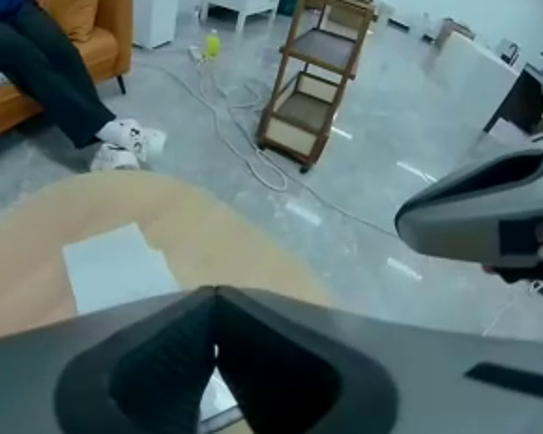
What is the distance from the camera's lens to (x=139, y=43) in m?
1.524

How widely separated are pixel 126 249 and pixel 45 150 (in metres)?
0.912

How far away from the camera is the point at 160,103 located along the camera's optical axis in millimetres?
1233

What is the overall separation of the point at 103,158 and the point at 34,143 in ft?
1.408

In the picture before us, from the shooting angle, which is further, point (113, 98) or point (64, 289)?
point (113, 98)

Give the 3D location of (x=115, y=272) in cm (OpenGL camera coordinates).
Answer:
(-16.6, -6.7, -28.4)

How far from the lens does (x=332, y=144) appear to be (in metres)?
1.459

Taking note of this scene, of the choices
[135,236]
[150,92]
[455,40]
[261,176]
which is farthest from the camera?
[455,40]

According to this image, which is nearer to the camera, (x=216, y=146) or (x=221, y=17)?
(x=216, y=146)

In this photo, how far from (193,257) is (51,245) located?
0.606 feet

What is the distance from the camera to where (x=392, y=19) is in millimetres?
4571

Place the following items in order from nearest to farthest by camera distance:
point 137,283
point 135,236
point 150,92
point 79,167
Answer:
point 137,283 → point 135,236 → point 79,167 → point 150,92

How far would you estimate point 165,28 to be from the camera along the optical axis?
1567 millimetres

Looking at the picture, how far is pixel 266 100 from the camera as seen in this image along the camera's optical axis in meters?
1.551

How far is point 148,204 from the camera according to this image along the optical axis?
1.247 ft

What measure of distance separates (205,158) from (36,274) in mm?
899

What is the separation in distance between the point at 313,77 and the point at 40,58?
4.602ft

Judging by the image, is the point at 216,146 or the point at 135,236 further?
the point at 216,146

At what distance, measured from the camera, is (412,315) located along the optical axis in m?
0.996

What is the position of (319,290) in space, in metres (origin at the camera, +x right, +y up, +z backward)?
(0.065, -0.100, -0.394)

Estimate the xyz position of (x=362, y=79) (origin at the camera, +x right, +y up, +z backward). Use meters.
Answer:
(0.832, 1.149, -2.268)

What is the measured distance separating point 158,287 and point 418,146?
1.922m

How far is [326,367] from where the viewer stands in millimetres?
69
